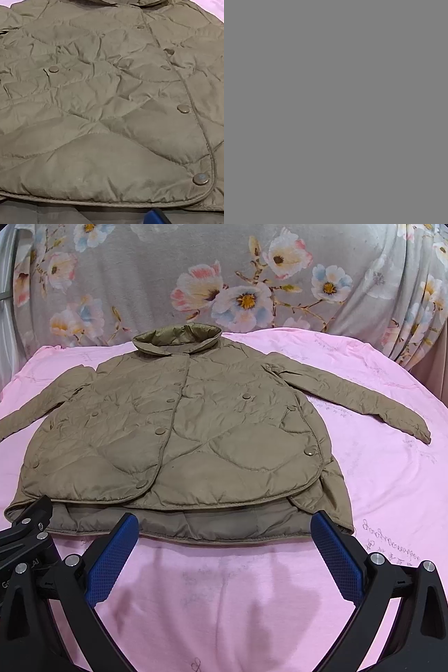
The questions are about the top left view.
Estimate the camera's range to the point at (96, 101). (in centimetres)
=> approx. 27.2 centimetres
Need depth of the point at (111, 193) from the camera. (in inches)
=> approx. 6.8 inches
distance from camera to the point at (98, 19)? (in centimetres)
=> approx. 46.6 centimetres
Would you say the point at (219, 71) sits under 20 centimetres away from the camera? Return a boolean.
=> false
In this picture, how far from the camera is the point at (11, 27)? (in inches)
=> approx. 16.3 inches
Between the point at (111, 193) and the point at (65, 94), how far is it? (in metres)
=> approx. 0.141 metres
